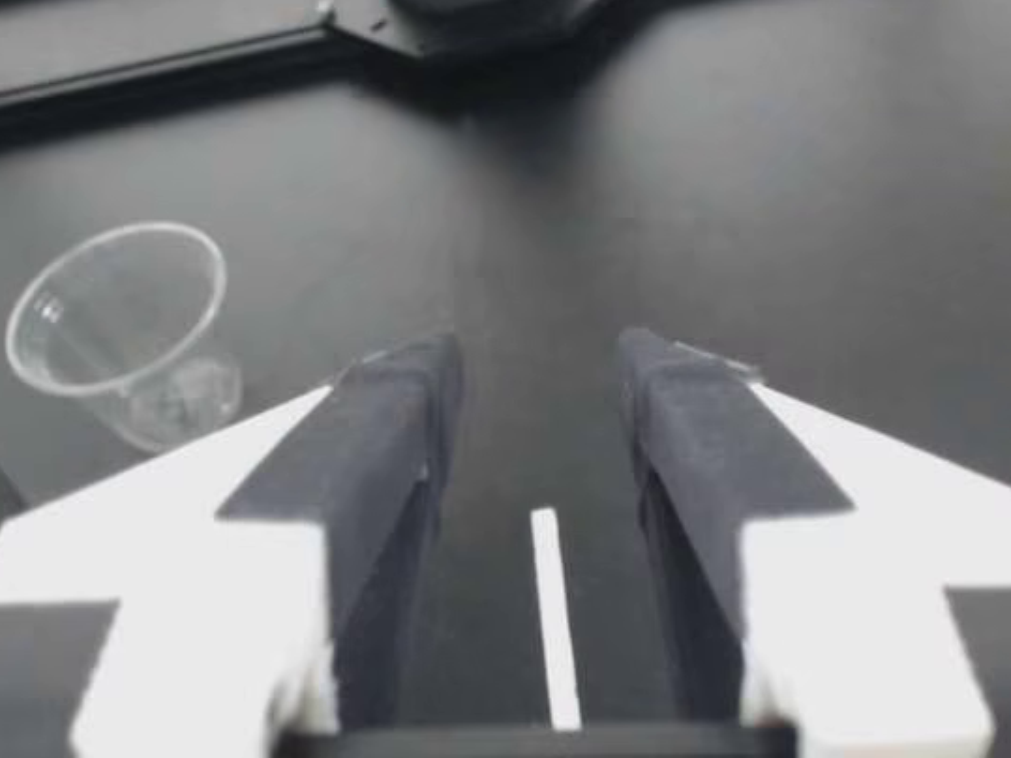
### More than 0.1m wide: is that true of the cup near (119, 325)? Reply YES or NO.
NO

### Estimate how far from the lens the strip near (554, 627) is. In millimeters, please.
437mm, roughly.

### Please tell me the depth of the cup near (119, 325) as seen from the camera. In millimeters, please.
542mm from the camera.

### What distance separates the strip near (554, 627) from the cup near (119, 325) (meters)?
Roughly 0.248m in a straight line.

